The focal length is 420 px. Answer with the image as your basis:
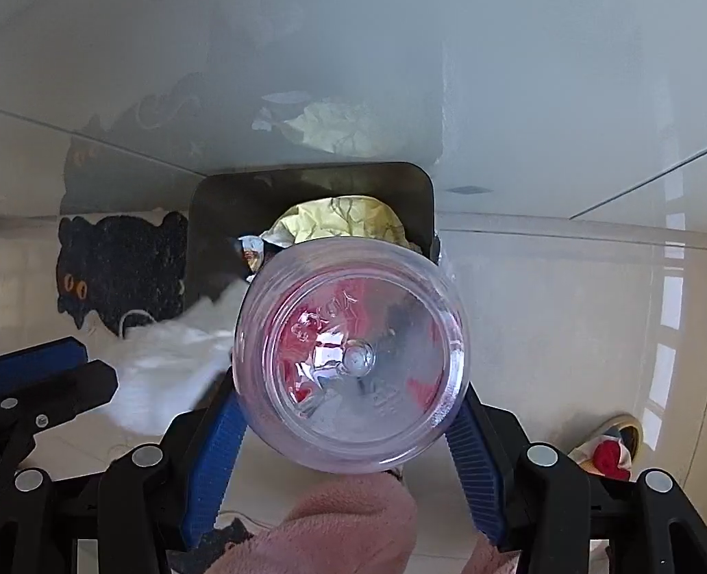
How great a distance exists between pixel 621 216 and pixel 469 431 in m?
0.48

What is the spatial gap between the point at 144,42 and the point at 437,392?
0.14 meters

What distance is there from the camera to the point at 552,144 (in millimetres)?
225

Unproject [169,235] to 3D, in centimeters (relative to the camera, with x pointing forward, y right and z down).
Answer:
(76.9, -36.1, -9.9)

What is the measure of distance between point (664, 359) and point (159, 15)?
30.24 inches

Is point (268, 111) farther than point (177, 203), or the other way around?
point (177, 203)

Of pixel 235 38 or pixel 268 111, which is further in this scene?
pixel 268 111

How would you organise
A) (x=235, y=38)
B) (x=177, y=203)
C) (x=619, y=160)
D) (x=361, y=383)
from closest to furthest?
(x=361, y=383) < (x=235, y=38) < (x=619, y=160) < (x=177, y=203)

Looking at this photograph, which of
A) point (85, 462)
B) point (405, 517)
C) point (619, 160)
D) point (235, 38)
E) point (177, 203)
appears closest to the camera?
point (235, 38)

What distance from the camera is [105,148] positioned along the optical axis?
257mm

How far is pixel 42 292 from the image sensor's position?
0.91 meters

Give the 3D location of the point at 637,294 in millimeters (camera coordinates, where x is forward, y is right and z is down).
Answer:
(566, 456, 17)

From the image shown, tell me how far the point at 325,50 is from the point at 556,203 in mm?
379

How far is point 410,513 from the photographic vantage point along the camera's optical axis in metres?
0.53

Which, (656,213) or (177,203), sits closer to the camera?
(656,213)

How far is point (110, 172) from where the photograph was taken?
14.17 inches

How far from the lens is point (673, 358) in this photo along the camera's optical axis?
55.2cm

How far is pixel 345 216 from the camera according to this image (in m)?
0.35

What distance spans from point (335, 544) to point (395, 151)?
431mm

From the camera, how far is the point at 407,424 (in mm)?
91

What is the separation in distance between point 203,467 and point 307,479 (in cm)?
73.0

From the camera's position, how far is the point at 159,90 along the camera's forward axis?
16.3 centimetres

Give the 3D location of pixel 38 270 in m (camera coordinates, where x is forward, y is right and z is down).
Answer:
(0.914, -0.855, -0.038)
